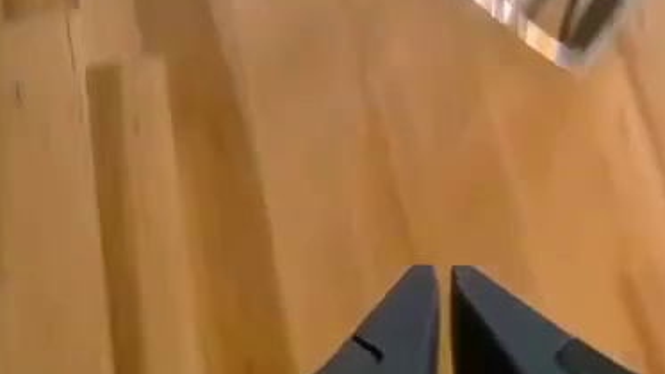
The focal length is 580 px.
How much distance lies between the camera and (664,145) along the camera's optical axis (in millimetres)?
315

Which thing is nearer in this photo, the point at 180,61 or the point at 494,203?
the point at 494,203

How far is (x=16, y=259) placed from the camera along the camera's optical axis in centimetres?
31.5

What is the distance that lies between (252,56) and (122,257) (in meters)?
0.131

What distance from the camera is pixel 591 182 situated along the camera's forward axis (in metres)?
0.312

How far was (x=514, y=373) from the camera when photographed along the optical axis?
67mm

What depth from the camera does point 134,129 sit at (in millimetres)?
332

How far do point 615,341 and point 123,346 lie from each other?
25.3 centimetres

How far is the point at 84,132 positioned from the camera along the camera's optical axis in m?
0.332

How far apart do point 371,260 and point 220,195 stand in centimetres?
8.9

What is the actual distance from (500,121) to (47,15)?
269mm

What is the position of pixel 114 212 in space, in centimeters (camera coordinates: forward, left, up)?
(32.0, 11.4, -1.4)

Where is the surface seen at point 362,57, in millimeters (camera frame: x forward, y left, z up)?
(338, -18, 75)

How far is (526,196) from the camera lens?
31.2 cm

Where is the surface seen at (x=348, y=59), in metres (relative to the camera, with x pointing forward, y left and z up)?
(0.338, -0.010, 0.074)

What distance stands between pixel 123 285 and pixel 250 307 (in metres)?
0.066

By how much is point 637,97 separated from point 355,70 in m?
0.167

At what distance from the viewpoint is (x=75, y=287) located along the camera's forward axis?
1.018 ft

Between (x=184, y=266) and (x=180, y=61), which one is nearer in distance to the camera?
(x=184, y=266)

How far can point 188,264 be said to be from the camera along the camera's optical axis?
12.24 inches
